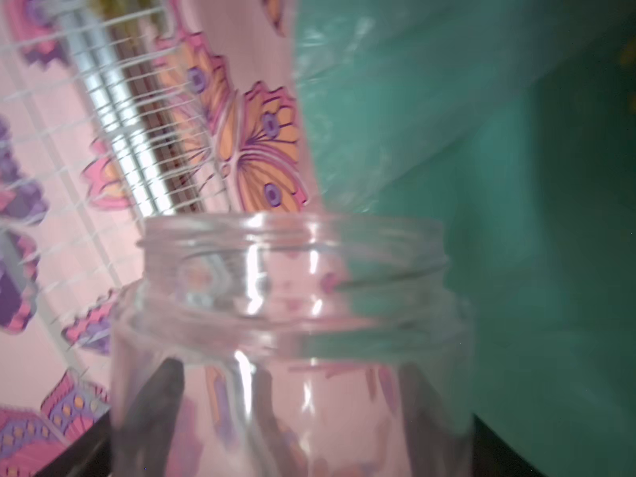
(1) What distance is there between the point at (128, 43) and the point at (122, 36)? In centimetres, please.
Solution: 0.8 centimetres
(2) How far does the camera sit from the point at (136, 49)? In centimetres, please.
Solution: 24.3 centimetres
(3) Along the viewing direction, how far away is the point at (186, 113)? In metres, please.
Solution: 0.270 metres
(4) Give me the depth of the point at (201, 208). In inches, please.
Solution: 11.7 inches
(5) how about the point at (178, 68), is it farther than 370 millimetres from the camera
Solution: no
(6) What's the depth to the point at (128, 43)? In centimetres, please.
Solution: 24.0 centimetres
